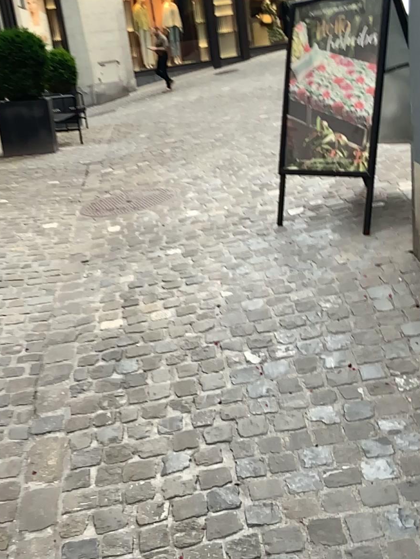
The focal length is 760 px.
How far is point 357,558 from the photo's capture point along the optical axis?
71.6 inches

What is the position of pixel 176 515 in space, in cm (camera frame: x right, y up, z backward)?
(-9, -65, -207)

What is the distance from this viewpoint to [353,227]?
147 inches

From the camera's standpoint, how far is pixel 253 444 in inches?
90.7

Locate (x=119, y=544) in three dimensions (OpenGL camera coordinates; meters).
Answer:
(-0.24, -0.70, -2.00)

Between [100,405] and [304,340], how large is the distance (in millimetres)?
775

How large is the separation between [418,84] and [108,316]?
1575mm

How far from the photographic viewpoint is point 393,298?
2.97 m

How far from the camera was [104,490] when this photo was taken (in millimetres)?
2212

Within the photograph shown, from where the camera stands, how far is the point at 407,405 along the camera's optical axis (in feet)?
7.73

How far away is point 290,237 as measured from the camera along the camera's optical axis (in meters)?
3.74

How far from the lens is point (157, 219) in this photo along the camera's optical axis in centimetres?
448

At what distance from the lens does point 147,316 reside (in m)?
3.20

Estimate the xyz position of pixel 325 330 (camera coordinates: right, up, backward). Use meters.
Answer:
(0.44, -0.19, -2.84)
